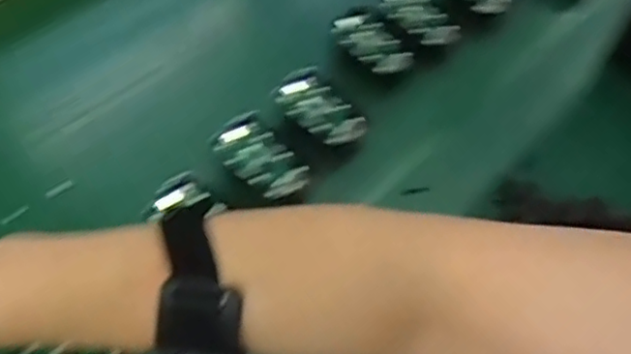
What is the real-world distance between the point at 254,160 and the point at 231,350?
0.207 meters

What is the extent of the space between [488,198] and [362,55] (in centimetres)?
15.8

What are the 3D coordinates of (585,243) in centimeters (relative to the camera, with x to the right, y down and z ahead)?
(10.6, 2.6, 25.4)

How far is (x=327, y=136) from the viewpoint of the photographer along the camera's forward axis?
1.636ft

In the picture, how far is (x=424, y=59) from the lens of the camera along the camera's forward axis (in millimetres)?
598

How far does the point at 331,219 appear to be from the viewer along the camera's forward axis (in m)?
0.296

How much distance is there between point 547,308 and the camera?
249 mm

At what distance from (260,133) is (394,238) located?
8.74 inches

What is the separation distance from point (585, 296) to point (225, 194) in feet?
0.897

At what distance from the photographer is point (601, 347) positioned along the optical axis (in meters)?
0.237

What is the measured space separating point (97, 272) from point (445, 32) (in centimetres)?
39.2

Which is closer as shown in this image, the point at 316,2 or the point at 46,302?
the point at 46,302

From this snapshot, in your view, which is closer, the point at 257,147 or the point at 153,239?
the point at 153,239

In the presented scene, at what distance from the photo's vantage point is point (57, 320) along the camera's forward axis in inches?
11.16

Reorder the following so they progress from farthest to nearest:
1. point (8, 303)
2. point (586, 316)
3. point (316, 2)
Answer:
point (316, 2) > point (8, 303) > point (586, 316)

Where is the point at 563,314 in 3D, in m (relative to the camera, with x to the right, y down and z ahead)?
(0.094, 0.052, 0.246)

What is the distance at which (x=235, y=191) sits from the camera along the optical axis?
0.463 metres

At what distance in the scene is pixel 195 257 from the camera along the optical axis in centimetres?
27.9

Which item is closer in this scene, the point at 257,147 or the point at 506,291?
the point at 506,291

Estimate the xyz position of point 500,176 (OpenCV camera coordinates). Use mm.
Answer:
(145, 0, 507)

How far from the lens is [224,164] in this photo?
46.8 cm

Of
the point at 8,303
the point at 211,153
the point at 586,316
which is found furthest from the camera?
the point at 211,153
